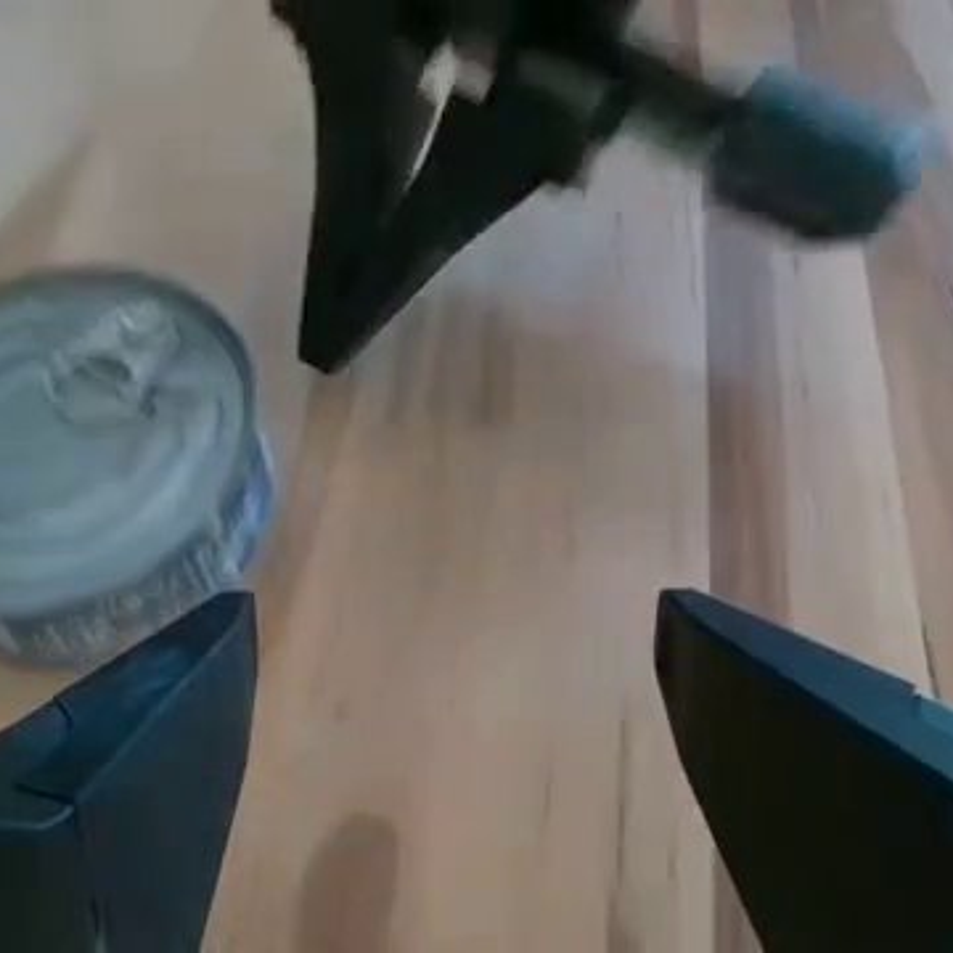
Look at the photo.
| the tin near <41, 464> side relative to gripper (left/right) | left |
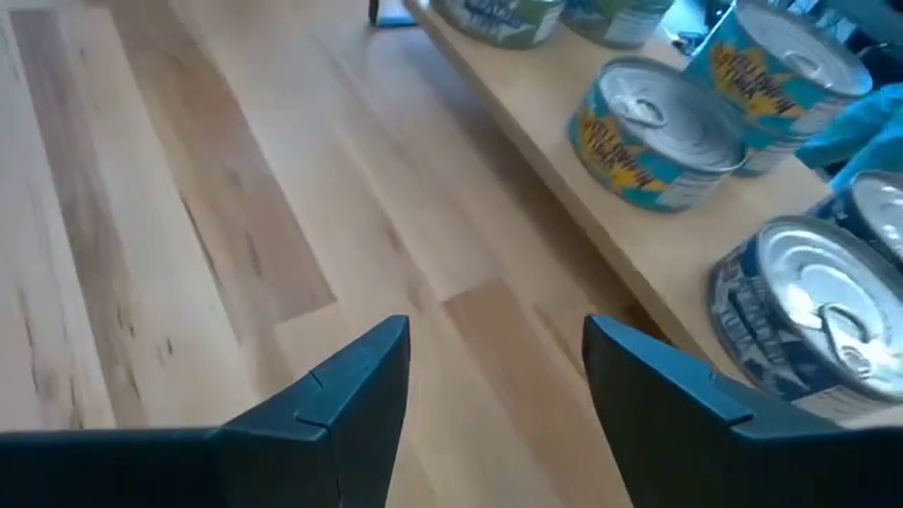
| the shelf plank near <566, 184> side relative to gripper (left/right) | right |
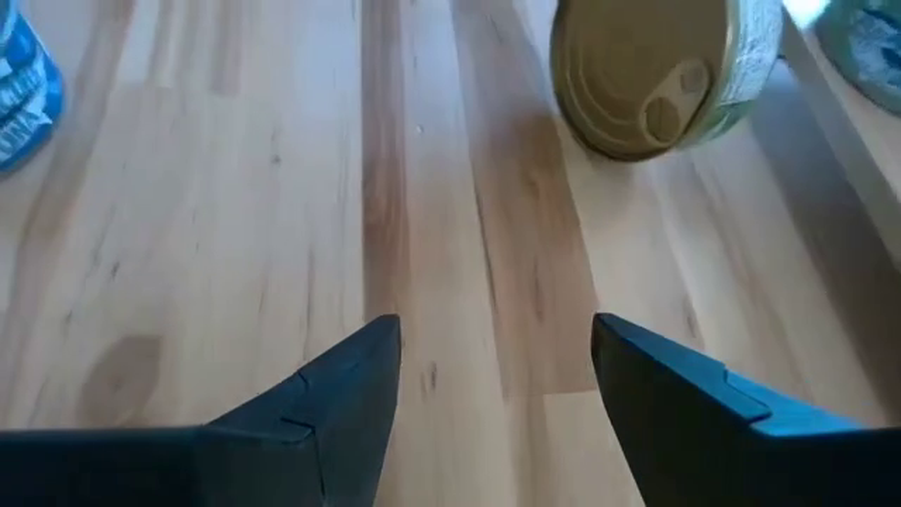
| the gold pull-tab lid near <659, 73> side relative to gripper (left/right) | right |
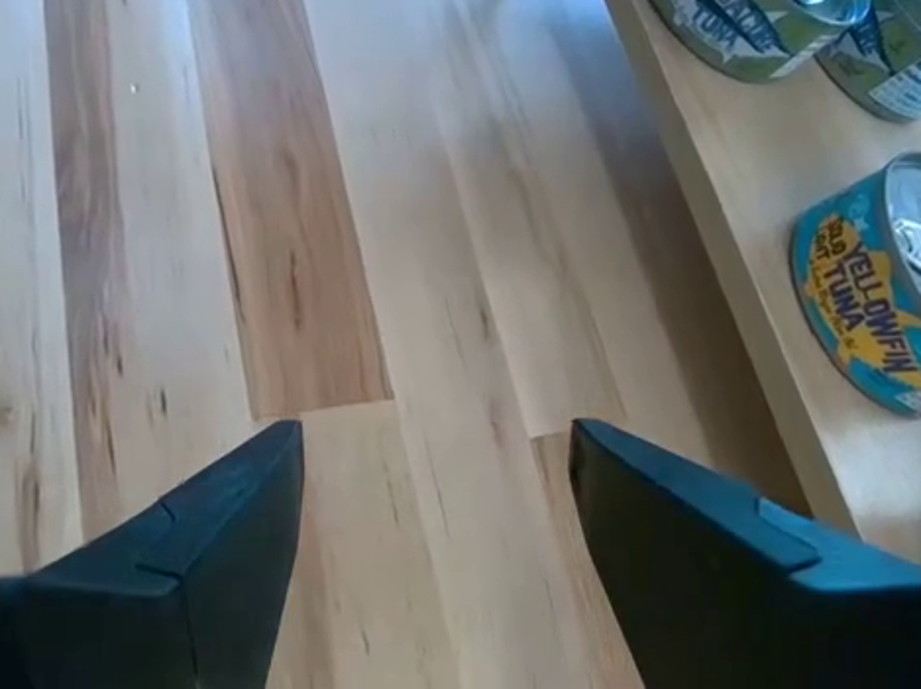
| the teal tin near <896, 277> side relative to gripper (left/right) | right |
